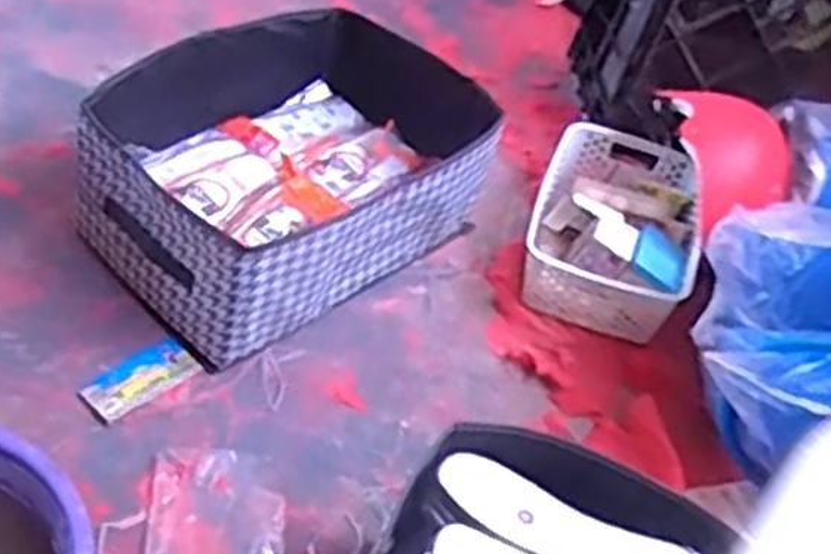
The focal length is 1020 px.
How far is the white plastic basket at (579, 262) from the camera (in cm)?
128.5
